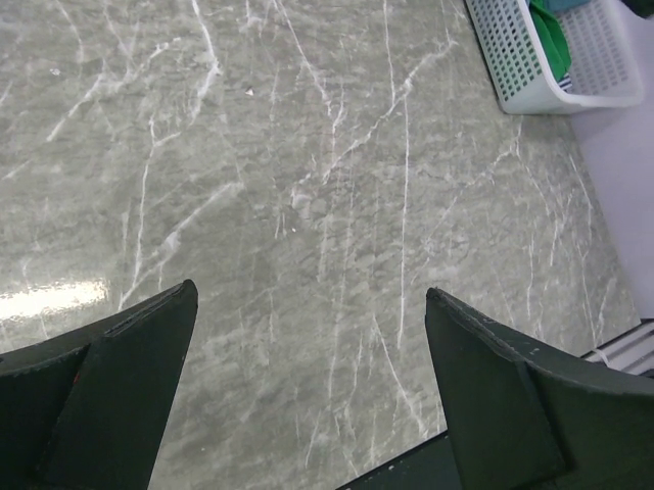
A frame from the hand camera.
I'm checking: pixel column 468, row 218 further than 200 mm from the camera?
yes
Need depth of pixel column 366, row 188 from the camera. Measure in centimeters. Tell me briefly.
The distance from the camera to pixel column 366, row 188 is 47.4 cm.
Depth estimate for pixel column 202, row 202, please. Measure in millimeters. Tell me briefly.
Along the camera's viewing axis, pixel column 202, row 202 is 382 mm out.
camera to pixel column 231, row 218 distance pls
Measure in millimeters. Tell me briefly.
The estimated depth of pixel column 231, row 218 from the camera is 391 mm.
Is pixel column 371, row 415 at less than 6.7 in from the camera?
no
